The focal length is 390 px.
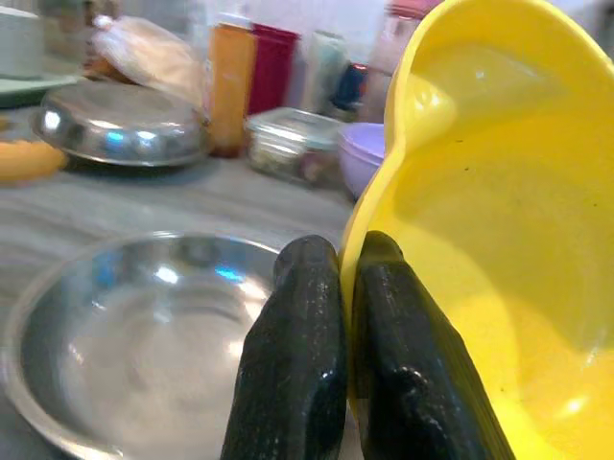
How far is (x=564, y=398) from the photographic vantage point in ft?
0.439

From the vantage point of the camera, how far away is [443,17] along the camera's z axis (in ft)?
0.312

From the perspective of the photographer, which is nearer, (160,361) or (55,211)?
(160,361)

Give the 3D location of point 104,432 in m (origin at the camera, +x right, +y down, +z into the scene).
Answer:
(-0.077, 0.079, 0.145)

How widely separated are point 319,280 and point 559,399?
11.9 centimetres

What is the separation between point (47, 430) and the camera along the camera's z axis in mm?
124

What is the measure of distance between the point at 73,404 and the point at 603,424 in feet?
0.621

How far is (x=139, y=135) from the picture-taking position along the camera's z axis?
357mm

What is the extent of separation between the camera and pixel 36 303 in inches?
6.37

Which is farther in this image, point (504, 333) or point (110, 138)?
point (110, 138)

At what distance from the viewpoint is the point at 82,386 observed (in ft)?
0.524

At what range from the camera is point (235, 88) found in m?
0.454

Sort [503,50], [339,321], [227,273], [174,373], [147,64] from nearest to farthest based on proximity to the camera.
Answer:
[339,321], [503,50], [174,373], [227,273], [147,64]

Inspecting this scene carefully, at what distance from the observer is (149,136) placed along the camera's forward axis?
0.363 m

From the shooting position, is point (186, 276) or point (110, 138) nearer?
point (186, 276)

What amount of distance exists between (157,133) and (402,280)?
352 mm

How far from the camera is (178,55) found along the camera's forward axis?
1.480 feet

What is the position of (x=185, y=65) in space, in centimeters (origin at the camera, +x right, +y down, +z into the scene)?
(-14.2, -18.5, 45.2)

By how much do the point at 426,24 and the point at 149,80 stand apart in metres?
0.440

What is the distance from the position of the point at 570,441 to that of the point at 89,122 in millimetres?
385

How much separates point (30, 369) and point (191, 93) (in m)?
0.374

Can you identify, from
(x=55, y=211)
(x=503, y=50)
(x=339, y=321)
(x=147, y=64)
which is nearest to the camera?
(x=339, y=321)

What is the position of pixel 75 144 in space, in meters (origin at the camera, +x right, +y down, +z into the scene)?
(-0.206, -0.070, 0.343)
